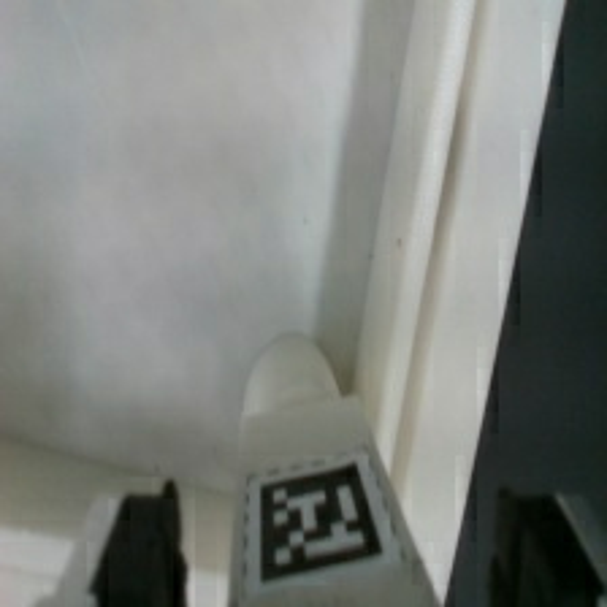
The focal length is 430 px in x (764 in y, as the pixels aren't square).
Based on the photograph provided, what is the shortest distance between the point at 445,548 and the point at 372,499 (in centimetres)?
6.1

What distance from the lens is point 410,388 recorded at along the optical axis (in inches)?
4.83

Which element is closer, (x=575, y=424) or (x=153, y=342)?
(x=153, y=342)

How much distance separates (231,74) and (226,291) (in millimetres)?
37

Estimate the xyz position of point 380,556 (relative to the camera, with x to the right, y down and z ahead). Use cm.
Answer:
(1.2, 2.4, 7.0)

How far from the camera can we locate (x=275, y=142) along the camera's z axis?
13.2 cm

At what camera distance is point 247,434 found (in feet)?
0.338

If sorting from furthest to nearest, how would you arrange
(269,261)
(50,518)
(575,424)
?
(575,424)
(269,261)
(50,518)

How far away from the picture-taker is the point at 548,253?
15.6cm

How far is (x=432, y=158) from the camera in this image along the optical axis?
11.5 centimetres

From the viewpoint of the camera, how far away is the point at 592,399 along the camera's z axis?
0.168m

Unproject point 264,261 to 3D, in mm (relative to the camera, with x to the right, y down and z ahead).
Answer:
(-14, -7, 136)

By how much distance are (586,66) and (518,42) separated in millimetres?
53

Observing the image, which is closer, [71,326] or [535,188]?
[71,326]

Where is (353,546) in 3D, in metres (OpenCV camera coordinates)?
(0.008, 0.024, 0.073)

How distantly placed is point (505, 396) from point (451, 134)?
0.242 feet

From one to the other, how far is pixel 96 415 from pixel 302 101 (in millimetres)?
84

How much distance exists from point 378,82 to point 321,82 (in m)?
0.018

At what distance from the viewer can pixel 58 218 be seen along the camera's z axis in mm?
124

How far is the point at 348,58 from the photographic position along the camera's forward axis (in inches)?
5.21

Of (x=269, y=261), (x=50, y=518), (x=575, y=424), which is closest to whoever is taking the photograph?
(x=50, y=518)

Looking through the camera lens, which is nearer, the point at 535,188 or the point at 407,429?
the point at 407,429

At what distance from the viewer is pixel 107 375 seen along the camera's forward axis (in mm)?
132
